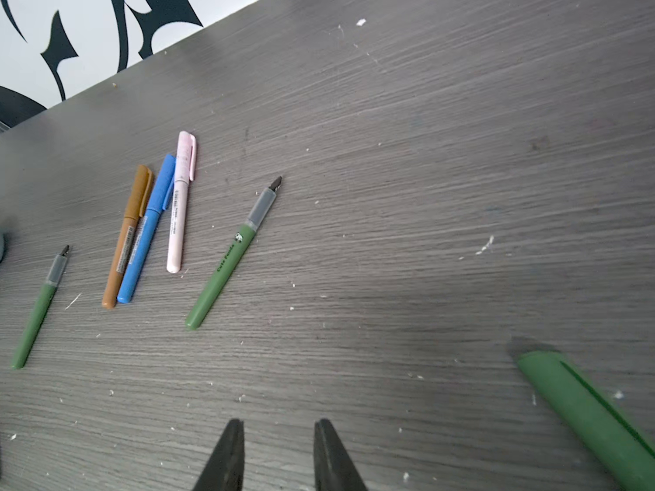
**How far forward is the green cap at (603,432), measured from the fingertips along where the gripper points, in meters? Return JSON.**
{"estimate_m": 0.008}

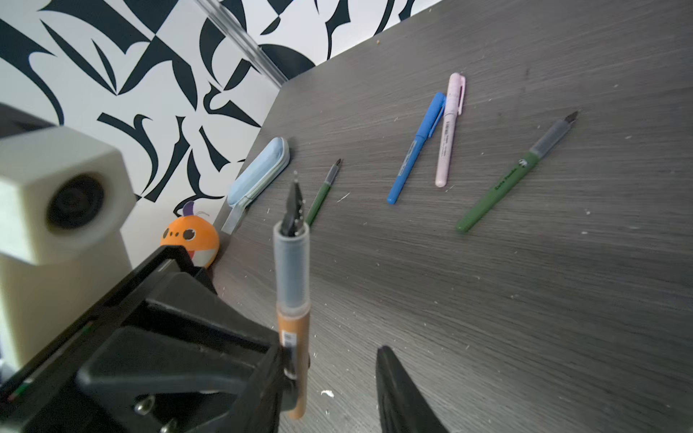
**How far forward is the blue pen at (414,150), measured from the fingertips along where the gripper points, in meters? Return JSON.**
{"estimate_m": 0.222}

